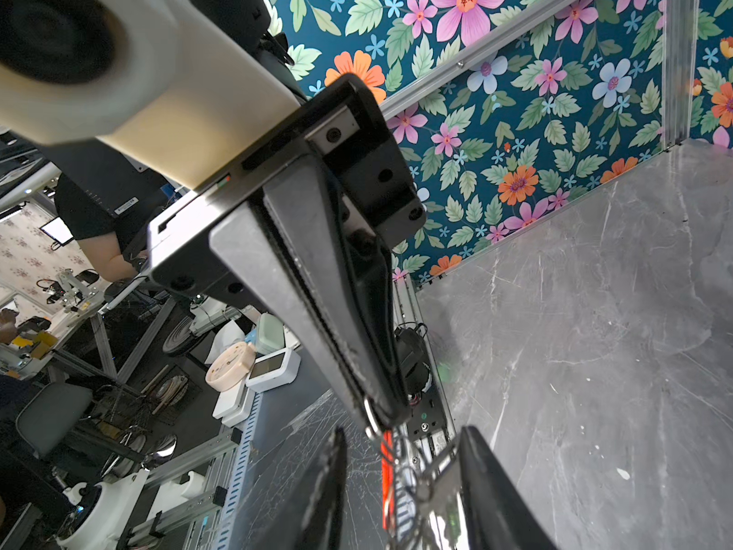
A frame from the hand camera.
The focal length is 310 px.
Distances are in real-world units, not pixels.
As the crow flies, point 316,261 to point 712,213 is 756mm.
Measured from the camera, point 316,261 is 97mm away.
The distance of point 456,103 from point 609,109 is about 367mm.
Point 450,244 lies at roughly 814mm from the camera.
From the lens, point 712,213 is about 485mm away.
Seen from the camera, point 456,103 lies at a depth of 629mm.
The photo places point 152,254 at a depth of 120mm.
